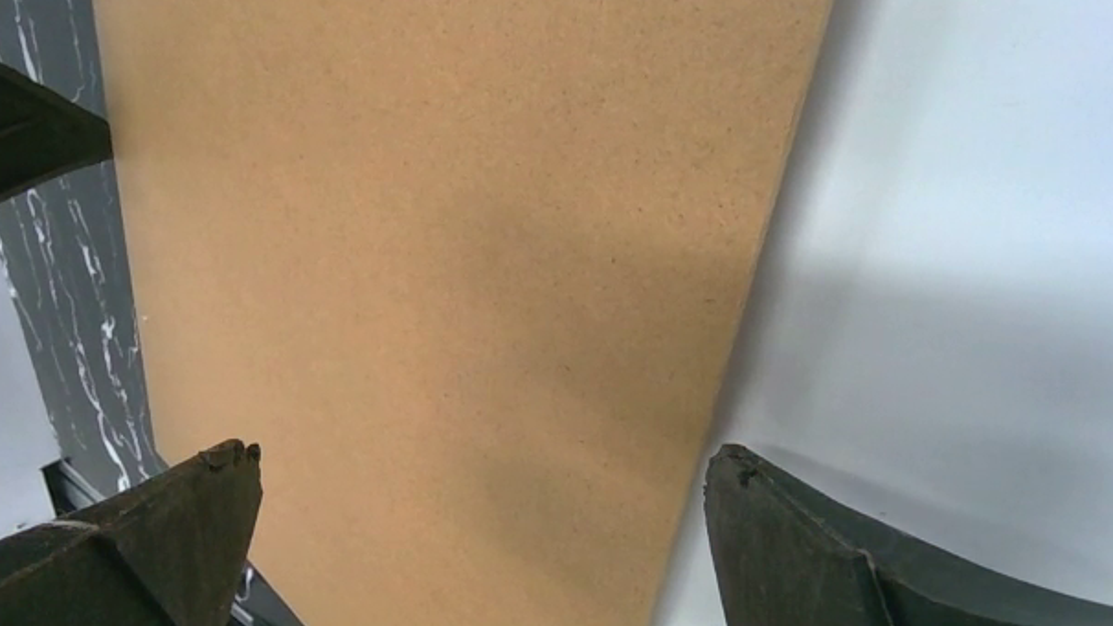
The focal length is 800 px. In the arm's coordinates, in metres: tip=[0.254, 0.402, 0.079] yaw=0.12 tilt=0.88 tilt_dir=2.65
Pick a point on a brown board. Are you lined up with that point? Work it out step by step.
Brown board: pixel (454, 114)
Going straight down, the gripper lands at: (629, 382)
Offset right in the image ≈ -0.053 m
Offset up in the image ≈ 0.055 m
Image right, in the arm's axes = (cos(yaw), sin(yaw)) = (cos(0.12), sin(0.12)) = (0.993, 0.120)
Image up, in the arm's axes = (-sin(yaw), cos(yaw)) = (-0.120, 0.993)
Move = offset right × image right + offset up × image up = -0.053 × (0.993, 0.120) + 0.055 × (-0.120, 0.993) = (-0.059, 0.048) m
New position = tip + move = (0.254, 0.402) + (-0.059, 0.048) = (0.195, 0.450) m
Distance to move = √((-0.059)² + 0.048²) = 0.076 m
Lined up (within 0.02 m)? 0.076 ≥ 0.02, so no
